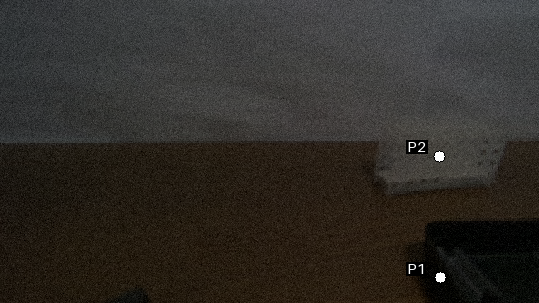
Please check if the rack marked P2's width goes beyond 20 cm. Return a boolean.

false

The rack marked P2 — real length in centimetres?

about 18.3 cm

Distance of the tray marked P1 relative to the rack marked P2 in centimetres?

about 20.4 cm

